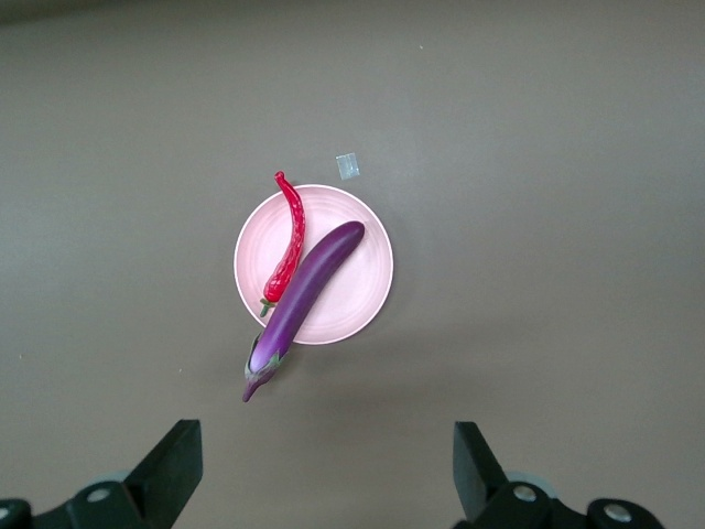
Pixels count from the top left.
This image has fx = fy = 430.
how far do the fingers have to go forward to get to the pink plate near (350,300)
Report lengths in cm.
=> 37.3 cm
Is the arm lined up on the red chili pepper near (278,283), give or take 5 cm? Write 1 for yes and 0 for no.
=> 0
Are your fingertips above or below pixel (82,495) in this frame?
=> above
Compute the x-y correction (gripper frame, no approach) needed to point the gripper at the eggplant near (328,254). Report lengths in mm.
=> 23 mm left and 50 mm up
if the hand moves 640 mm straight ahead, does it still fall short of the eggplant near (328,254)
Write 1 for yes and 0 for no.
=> 0
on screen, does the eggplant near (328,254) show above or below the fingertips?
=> above
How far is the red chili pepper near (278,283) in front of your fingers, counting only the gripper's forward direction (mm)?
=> 367 mm
